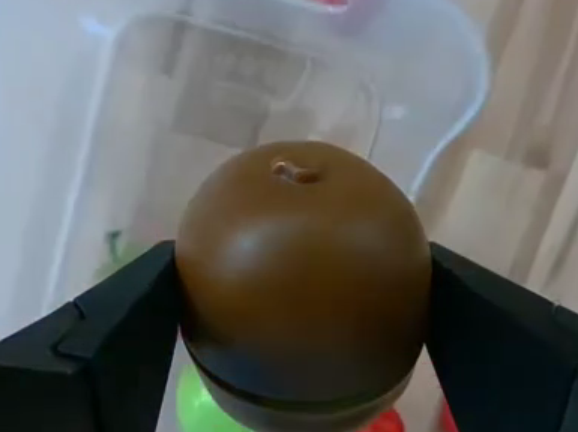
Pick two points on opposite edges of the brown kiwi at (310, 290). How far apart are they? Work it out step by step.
True size ~ 4.5 cm
Edges: (187, 301), (429, 280)
Apparent size = sqrt((429 - 187)**2 + (301 - 280)**2) = 243 px
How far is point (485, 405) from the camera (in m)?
0.081
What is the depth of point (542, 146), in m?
0.208
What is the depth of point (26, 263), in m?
0.223
